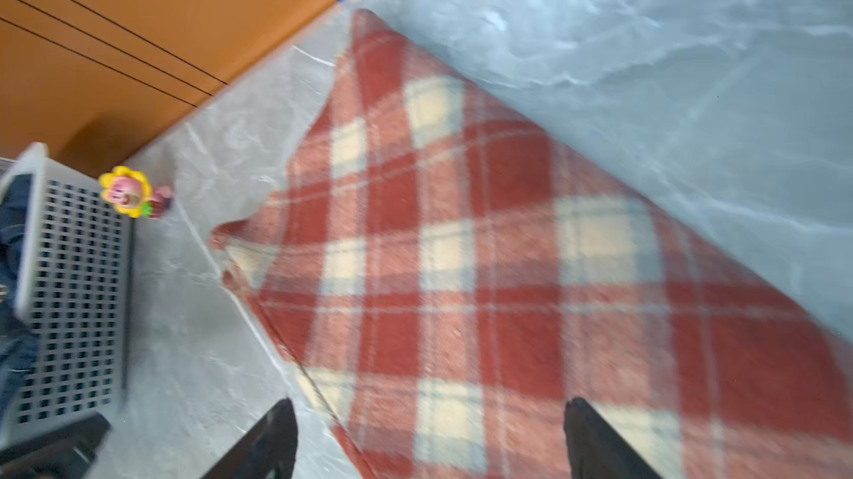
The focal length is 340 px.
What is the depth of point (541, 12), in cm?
22.9
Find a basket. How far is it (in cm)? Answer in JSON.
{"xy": [74, 262], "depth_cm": 39.4}
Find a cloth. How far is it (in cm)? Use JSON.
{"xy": [469, 284], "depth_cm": 20.9}
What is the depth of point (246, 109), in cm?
38.6
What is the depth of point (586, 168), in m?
0.18
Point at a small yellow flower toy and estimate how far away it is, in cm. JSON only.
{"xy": [128, 191], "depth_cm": 40.3}
